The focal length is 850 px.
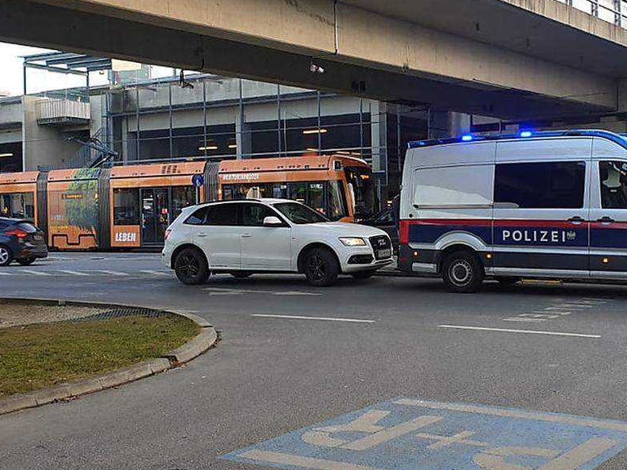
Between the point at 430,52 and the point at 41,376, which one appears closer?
the point at 41,376

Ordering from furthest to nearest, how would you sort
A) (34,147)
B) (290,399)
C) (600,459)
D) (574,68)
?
(34,147) > (574,68) > (290,399) > (600,459)

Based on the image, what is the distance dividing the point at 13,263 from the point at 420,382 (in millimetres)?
22032

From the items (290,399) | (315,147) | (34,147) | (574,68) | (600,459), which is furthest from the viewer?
(34,147)

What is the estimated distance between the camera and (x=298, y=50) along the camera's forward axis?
19.0 m

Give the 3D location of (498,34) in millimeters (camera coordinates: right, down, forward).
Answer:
(5223, -5685, 24188)

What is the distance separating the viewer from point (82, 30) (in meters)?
17.0

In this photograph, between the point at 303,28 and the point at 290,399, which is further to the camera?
the point at 303,28

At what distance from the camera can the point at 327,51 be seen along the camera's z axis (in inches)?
763

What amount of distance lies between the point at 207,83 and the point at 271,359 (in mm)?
34874

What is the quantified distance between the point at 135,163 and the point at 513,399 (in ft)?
131

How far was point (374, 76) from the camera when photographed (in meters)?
25.5

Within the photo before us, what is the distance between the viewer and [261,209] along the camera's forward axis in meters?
17.1

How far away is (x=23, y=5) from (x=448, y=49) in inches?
474

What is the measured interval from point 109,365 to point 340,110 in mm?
32213

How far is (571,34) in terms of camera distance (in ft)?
81.7

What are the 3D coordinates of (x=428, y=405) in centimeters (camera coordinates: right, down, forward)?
(91, 135, 675)

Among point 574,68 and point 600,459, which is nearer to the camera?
point 600,459

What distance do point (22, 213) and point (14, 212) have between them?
367 mm

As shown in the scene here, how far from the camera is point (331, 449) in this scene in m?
5.56

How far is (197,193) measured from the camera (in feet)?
99.5

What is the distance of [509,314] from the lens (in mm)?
12240

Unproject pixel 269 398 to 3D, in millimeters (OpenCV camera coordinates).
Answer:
(-366, 1373, 7125)
